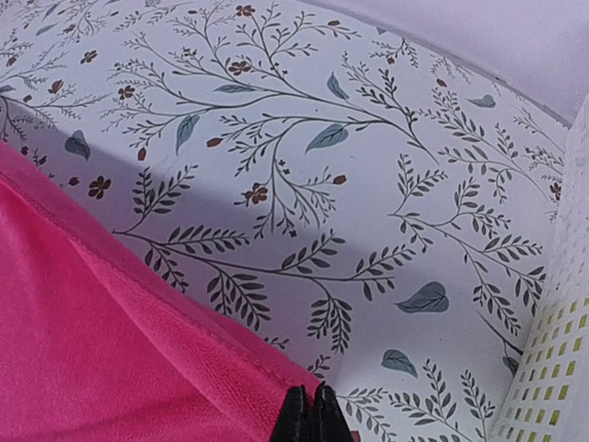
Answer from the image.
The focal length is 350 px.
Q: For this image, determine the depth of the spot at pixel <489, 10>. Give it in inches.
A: From the viewpoint of this photo, the spot at pixel <489, 10> is 8.5 inches away.
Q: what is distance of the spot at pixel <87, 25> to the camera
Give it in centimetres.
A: The spot at pixel <87, 25> is at a depth of 27.2 centimetres.
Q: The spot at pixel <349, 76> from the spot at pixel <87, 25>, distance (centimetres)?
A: The real-world distance between the spot at pixel <349, 76> and the spot at pixel <87, 25> is approximately 26.6 centimetres.
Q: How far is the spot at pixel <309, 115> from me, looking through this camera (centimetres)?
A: From the viewpoint of this photo, the spot at pixel <309, 115> is 22.8 centimetres away.
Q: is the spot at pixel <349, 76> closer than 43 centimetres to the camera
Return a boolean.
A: true
